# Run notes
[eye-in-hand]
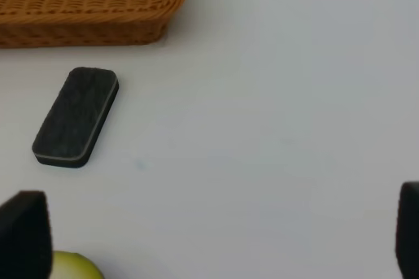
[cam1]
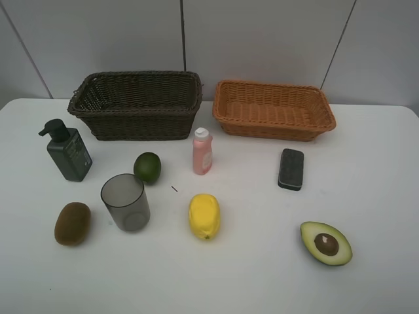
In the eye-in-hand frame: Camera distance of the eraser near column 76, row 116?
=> 471 mm
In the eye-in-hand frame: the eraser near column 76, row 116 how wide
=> 53 mm
